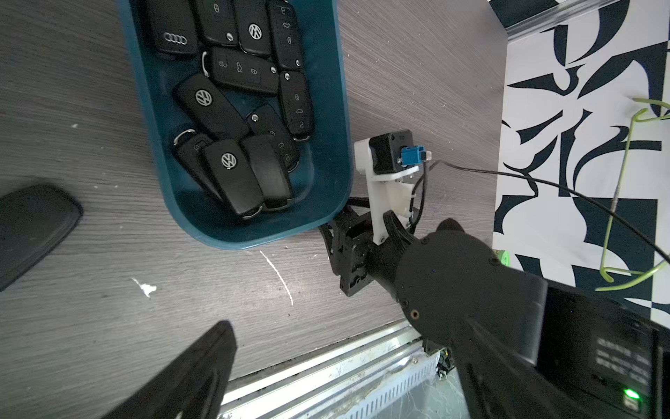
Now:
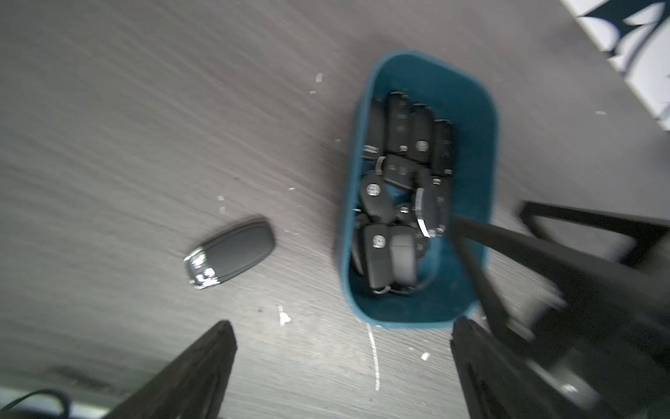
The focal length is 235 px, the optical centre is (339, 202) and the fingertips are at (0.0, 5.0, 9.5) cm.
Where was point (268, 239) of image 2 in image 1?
[65, 205]
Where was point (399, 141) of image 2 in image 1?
[221, 27]
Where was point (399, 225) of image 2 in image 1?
[253, 136]
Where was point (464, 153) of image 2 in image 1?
[312, 39]
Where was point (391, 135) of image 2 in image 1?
[205, 19]
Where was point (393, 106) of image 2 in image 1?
out of view
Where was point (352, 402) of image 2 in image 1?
[271, 326]
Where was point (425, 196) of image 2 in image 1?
[278, 96]
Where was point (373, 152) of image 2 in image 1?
[180, 43]
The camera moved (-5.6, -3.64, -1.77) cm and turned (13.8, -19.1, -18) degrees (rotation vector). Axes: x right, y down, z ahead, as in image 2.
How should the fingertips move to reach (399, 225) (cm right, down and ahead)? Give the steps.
In image 1: (253, 136)
Lens distortion: small
Without the rotation = (253, 136) rotated by (-13.8, 19.1, 18) degrees = (349, 186)
Parallax in x = 349 - 399 = -50 px
Pixels from centre = 349 - 339 = 10 px
Depth = (focal length × move right - pixels from centre × move ahead) / parallax = (235 × (-5.6) - 10 × (-1.77)) / (-50) = (-1316 - (-17.7)) / (-50) = -1298.3 / (-50) = 26.0 cm
Right of the camera = (x - centre x) × depth / focal length = (399 - 339) × 26.0 / 235 = 6.6 cm
Down from the camera = (y - centre y) × depth / focal length = (225 - 202) × 26.0 / 235 = 2.5 cm
From the fingertips = (right, down, depth) - fingertips = (6.6, 2.5, 26.0) - (0.0, 5.0, 9.5) = (6.6, -2.5, 16.5) cm
If I closed now, would that point be between the fingertips? no
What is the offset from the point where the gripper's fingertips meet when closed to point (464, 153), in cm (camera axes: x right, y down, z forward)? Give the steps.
In image 1: (312, 39)
Lens distortion: small, but non-square pixels can throw off triangulation
Estimated depth ≈ 28.9 cm
Right of the camera ≈ 15.4 cm
Down from the camera ≈ -5.7 cm
From the fingertips = (right, down, depth) - fingertips = (15.4, -5.7, 28.9) - (0.0, 5.0, 9.5) = (15.4, -10.7, 19.4) cm
If I closed now, would that point be between the fingertips? no
